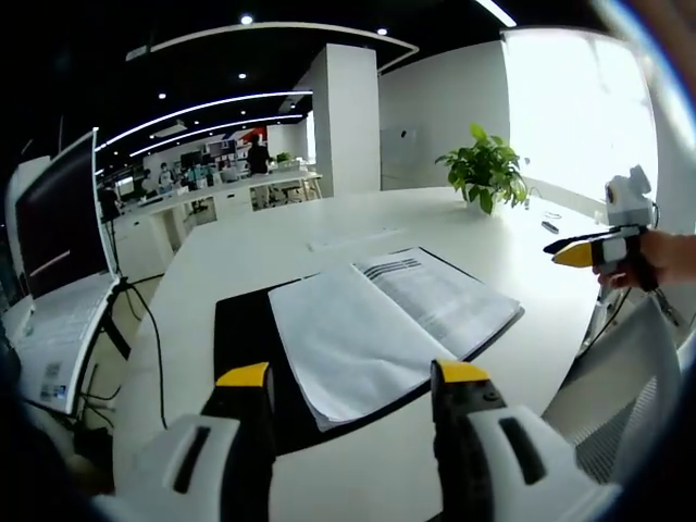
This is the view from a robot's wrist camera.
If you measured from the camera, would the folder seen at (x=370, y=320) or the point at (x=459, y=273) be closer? The folder seen at (x=370, y=320)
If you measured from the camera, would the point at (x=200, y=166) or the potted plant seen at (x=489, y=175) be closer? The potted plant seen at (x=489, y=175)
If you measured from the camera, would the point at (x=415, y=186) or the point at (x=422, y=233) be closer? The point at (x=422, y=233)
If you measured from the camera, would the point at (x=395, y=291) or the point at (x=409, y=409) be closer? The point at (x=409, y=409)
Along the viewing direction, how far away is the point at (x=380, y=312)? Around 13.7 inches
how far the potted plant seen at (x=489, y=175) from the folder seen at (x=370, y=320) Around 29.1 inches
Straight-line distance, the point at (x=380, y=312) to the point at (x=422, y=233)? Around 15.7 inches
